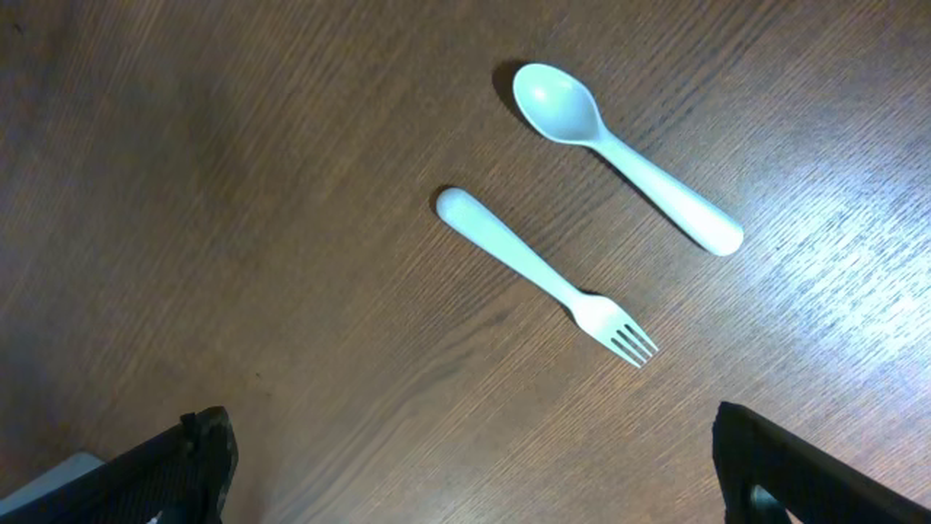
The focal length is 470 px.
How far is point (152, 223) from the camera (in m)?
0.31
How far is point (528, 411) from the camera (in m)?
0.32
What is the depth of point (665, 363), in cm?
30.1
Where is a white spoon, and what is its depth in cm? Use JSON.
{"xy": [618, 152], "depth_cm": 26.1}
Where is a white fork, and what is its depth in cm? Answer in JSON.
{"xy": [546, 277], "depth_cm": 29.0}
